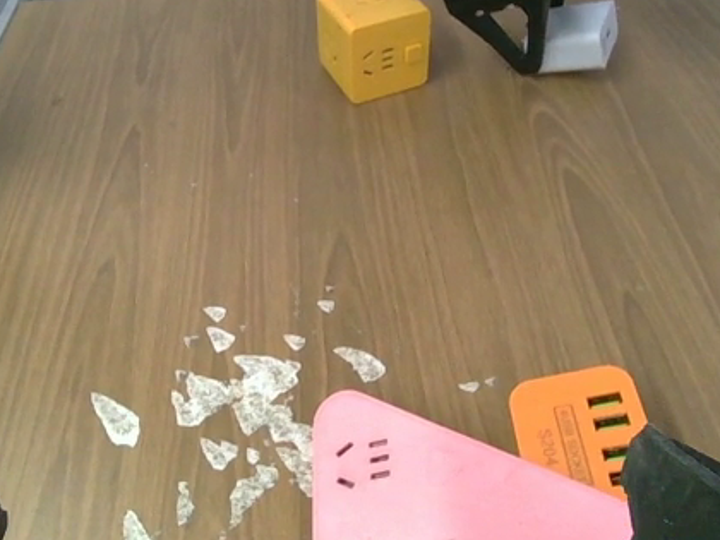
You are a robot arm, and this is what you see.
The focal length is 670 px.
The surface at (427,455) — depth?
Roughly 10 in from the viewpoint.
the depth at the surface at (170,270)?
Its depth is about 15 in.
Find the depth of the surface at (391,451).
Estimated at 10 in.
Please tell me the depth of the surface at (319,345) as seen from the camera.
The depth is 13 in.
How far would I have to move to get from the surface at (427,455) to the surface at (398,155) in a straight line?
Around 9 in, point to point.
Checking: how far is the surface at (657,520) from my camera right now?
Looks like 4 in.
